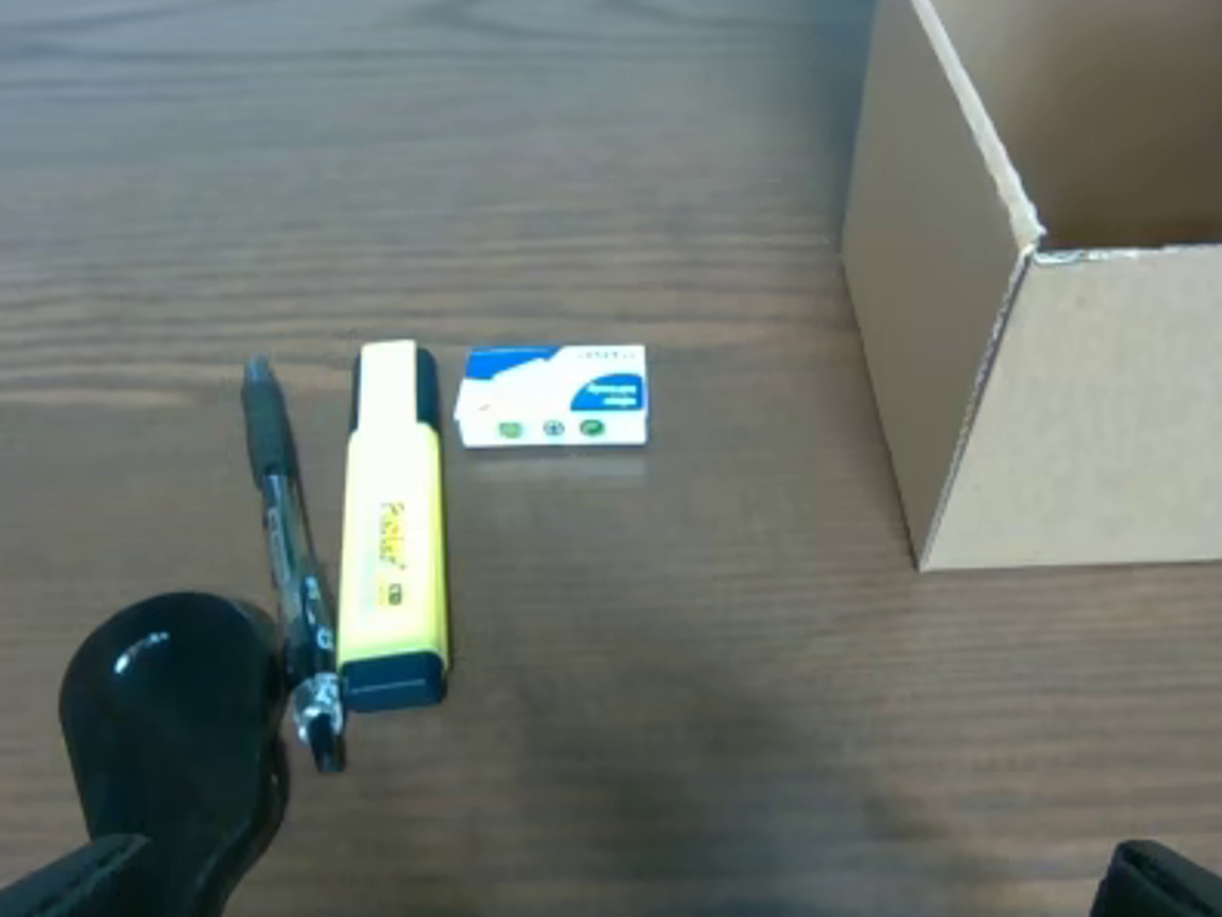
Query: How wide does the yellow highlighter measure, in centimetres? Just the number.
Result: 2.5
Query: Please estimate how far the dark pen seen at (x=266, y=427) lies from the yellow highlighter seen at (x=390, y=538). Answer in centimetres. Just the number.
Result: 6.3
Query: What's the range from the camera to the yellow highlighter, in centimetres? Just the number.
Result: 24.9
